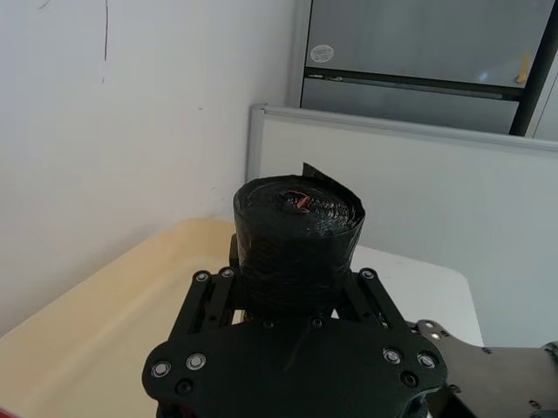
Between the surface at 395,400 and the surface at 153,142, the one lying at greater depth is the surface at 153,142.
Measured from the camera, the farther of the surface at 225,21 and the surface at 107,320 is the surface at 225,21.
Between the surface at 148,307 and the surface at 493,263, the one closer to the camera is the surface at 148,307.
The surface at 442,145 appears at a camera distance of 69.8 centimetres.
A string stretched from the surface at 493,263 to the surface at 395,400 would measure 80.5 centimetres.
